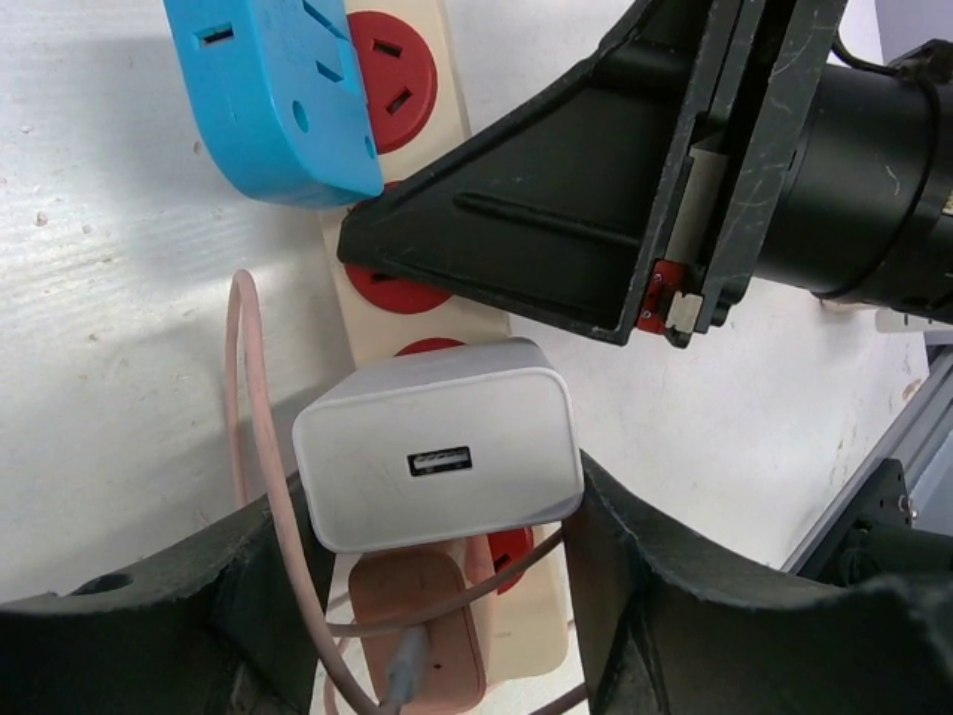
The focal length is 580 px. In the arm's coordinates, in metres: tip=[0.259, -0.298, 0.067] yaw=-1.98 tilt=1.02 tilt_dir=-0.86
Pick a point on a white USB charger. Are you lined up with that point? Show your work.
White USB charger: at (438, 446)
Spot straight below the gripper: (360, 440)
Error right in the picture ≈ -0.025 m (as if seen from straight overhead; perspective puts the point's pixel right of the landing spot)
Error up in the picture ≈ 0.007 m
Picture right, in the arm's axes = (cos(yaw), sin(yaw)) = (cos(-1.98), sin(-1.98)) = (-0.398, -0.917)
Picture up, in the arm's axes = (-sin(yaw), cos(yaw)) = (0.917, -0.398)
Move = error right × picture right + error up × picture up = -0.025 × (-0.398, -0.917) + 0.007 × (0.917, -0.398) = (0.016, 0.020) m
New position = tip + move = (0.259, -0.298) + (0.016, 0.020) = (0.275, -0.278) m
Distance to move = √(0.016² + 0.020²) = 0.026 m
Lined up (within 0.02 m)? 0.026 ≥ 0.02, so no
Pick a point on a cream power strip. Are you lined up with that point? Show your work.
Cream power strip: at (395, 316)
Spot straight below the gripper: (360, 440)
Error right in the picture ≈ -0.006 m (as if seen from straight overhead; perspective puts the point's pixel right of the landing spot)
Error up in the picture ≈ 0.038 m
Picture right, in the arm's axes = (cos(yaw), sin(yaw)) = (cos(-1.98), sin(-1.98)) = (-0.398, -0.917)
Picture up, in the arm's axes = (-sin(yaw), cos(yaw)) = (0.917, -0.398)
Move = error right × picture right + error up × picture up = -0.006 × (-0.398, -0.917) + 0.038 × (0.917, -0.398) = (0.037, -0.010) m
New position = tip + move = (0.259, -0.298) + (0.037, -0.010) = (0.296, -0.308) m
Distance to move = √(0.037² + (-0.010)²) = 0.038 m
Lined up (within 0.02 m)? 0.038 ≥ 0.02, so no
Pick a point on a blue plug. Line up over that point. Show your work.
Blue plug: at (270, 66)
Spot straight below the gripper: (360, 440)
Error right in the picture ≈ -0.054 m
Error up in the picture ≈ 0.074 m
Picture right, in the arm's axes = (cos(yaw), sin(yaw)) = (cos(-1.98), sin(-1.98)) = (-0.398, -0.917)
Picture up, in the arm's axes = (-sin(yaw), cos(yaw)) = (0.917, -0.398)
Move = error right × picture right + error up × picture up = -0.054 × (-0.398, -0.917) + 0.074 × (0.917, -0.398) = (0.089, 0.020) m
New position = tip + move = (0.259, -0.298) + (0.089, 0.020) = (0.348, -0.278) m
Distance to move = √(0.089² + 0.020²) = 0.091 m
Lined up already (within 0.02 m)? 0.091 ≥ 0.02, so no
